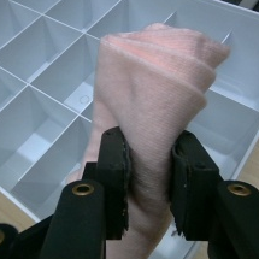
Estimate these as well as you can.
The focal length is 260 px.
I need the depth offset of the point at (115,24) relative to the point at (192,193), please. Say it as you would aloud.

twenty-three centimetres

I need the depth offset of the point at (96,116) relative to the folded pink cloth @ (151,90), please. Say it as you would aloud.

three centimetres

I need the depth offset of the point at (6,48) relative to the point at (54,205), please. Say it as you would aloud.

four centimetres

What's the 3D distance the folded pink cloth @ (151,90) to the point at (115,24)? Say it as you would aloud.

twenty-four centimetres

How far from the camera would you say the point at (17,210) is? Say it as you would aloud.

twenty-three centimetres

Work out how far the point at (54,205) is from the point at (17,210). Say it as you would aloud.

three centimetres

